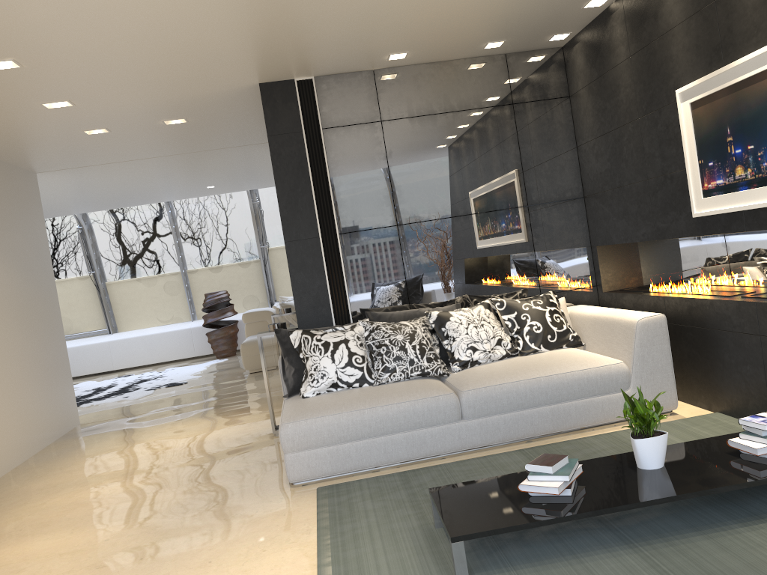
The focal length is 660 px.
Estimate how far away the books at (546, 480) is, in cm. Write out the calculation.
Endpoints: (519, 490), (582, 470)
Actual size: about 29.2 cm
Size in pixels = sqrt((582 - 519)^2 + (490 - 470)^2) = 66 px
Distance from the camera = focal length * actual size / size in pixels = 660 * 29.2 / 66 = 292.0 cm
